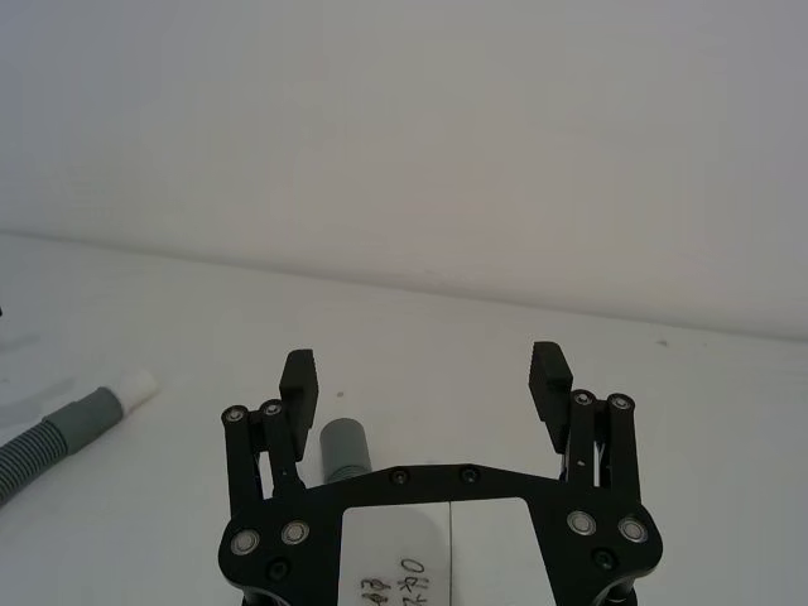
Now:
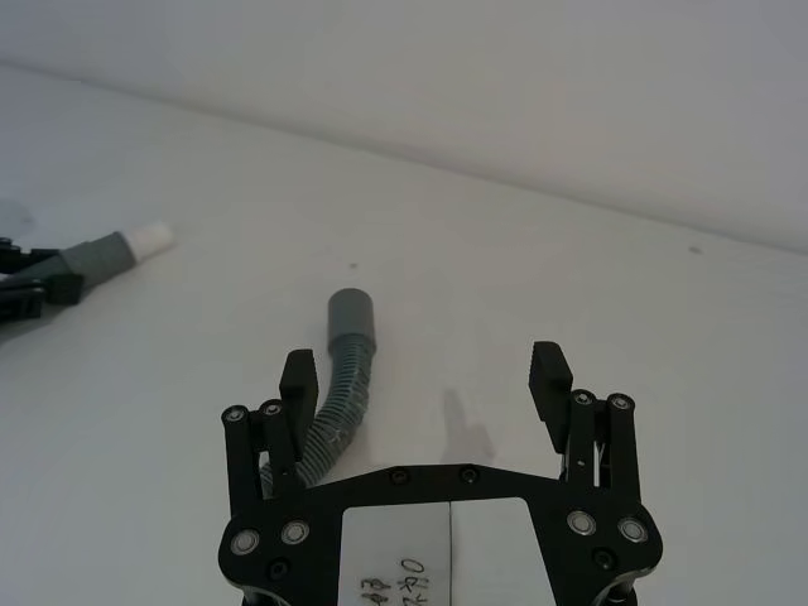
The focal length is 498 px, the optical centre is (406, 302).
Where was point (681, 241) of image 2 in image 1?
[644, 337]
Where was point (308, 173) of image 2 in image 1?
[288, 309]
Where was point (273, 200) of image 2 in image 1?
[256, 338]
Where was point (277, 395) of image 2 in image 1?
hidden
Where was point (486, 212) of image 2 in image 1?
[461, 329]
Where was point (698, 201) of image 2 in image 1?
[652, 298]
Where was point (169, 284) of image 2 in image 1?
[157, 434]
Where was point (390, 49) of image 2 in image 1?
[356, 193]
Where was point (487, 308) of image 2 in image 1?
[476, 423]
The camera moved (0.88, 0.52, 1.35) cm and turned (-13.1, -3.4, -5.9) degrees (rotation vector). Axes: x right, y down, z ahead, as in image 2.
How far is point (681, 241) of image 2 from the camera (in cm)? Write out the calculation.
In image 1: (644, 337)
Lens distortion: small
Corrected for the turn = (644, 337) rotated by (13.1, 3.4, 5.9) degrees = (684, 249)
Parallax in y = 249 - 241 = 8 px, too small to triangulate
Depth by eye ≈ 38.4 cm
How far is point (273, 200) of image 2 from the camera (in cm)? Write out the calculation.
In image 1: (256, 338)
Lens distortion: small
Corrected for the turn = (256, 338) rotated by (13.1, 3.4, 5.9) degrees = (289, 210)
Parallax in x = 289 - 273 = 16 px
Pixels from centre = 289 - 406 = -117 px
Depth = (focal length × move right - pixels from centre × move ahead) / parallax = (498 × 0.88 - (-117) × 1.35) / 16 = (438.24 - (-157.95)) / 16 = 596.19 / 16 = 37.3 cm
